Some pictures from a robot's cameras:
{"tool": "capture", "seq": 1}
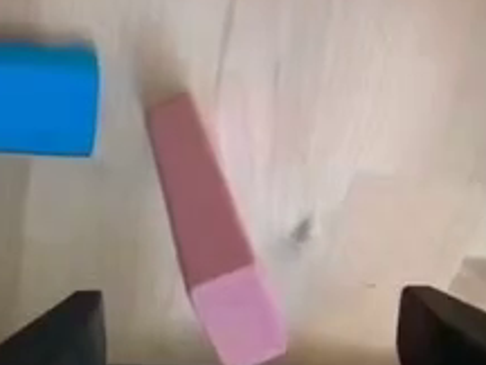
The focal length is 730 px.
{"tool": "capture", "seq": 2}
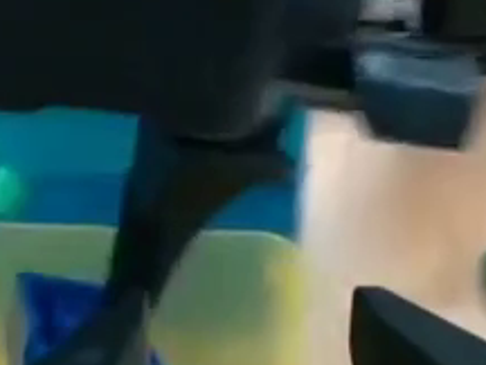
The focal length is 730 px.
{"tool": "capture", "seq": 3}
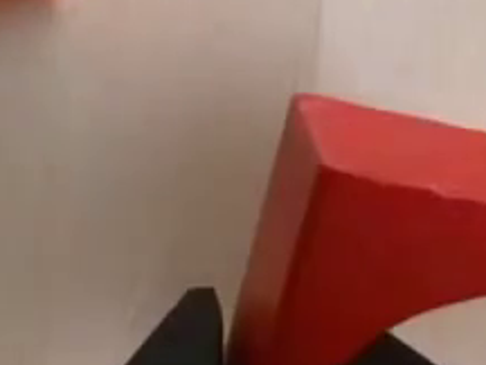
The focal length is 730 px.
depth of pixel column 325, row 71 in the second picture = 0.159 m
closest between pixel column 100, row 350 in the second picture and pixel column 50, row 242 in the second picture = pixel column 100, row 350 in the second picture
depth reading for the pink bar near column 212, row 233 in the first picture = 0.142 m
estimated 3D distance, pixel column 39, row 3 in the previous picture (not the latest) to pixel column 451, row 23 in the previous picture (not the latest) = 0.369 m
